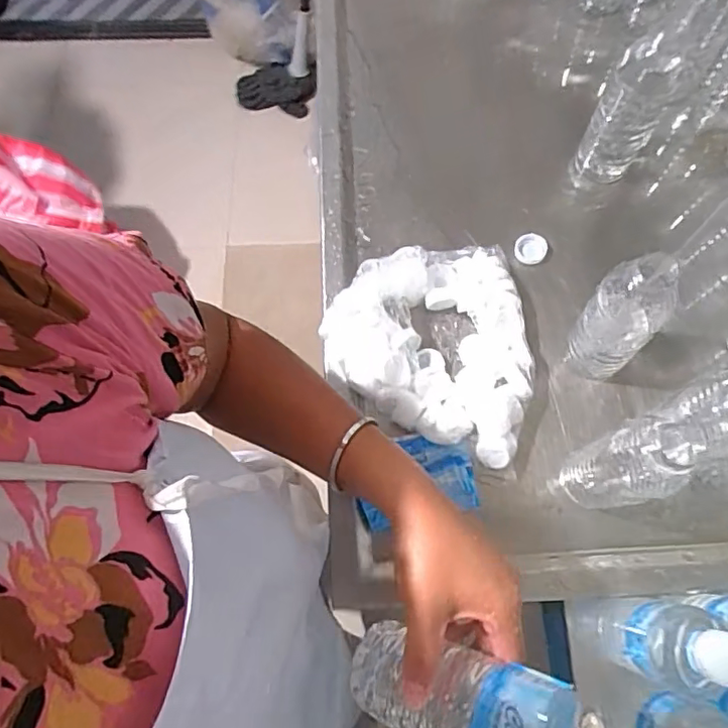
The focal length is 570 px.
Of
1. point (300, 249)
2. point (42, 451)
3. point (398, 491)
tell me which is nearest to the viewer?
point (42, 451)

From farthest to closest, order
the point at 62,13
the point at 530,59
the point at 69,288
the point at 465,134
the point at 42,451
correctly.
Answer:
the point at 62,13, the point at 465,134, the point at 530,59, the point at 69,288, the point at 42,451

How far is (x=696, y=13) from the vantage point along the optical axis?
1.913 feet

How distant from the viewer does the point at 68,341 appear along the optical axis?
0.23 meters

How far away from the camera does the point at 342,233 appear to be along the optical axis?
616 millimetres

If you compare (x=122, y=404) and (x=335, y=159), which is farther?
(x=335, y=159)

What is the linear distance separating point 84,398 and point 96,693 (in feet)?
0.36

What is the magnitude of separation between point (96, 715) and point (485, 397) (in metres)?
0.39

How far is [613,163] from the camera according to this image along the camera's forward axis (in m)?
0.60

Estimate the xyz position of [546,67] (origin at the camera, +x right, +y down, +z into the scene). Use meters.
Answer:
(0.243, -0.397, 0.760)

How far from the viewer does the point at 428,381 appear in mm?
527

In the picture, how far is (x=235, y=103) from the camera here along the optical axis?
188.4 centimetres

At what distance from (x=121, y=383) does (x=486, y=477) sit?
36.3cm

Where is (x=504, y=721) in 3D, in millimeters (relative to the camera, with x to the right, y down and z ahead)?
(74, 188, 299)

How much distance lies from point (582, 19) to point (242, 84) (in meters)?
1.36

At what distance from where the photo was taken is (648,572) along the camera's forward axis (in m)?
0.49

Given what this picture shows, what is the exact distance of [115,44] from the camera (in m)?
1.97

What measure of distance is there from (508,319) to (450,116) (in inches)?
17.03

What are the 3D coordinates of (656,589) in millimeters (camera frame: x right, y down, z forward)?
(250, 192, 485)

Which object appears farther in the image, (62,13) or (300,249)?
(62,13)

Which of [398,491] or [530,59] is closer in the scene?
[398,491]

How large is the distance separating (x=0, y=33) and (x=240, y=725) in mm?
2581

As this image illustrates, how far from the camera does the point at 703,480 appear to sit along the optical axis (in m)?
0.51
